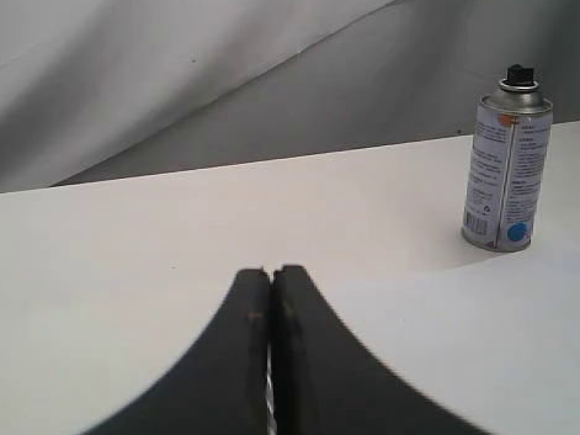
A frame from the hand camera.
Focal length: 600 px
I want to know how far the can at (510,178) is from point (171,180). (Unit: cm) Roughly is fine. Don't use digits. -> thirty-six centimetres
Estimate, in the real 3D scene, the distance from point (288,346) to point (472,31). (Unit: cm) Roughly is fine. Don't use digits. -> one hundred twelve centimetres
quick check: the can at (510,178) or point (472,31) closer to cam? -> the can at (510,178)
